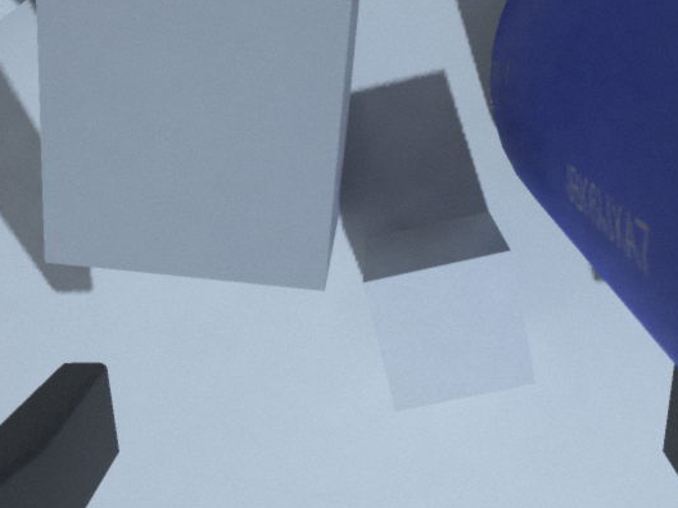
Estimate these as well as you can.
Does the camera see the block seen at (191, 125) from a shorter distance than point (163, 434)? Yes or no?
yes
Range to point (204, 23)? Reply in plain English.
It's 9.6cm away.
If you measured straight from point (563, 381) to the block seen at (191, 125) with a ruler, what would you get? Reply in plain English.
My estimate is 9.7cm.
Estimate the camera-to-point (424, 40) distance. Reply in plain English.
13.4cm or so.
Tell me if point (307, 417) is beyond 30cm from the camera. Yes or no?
no
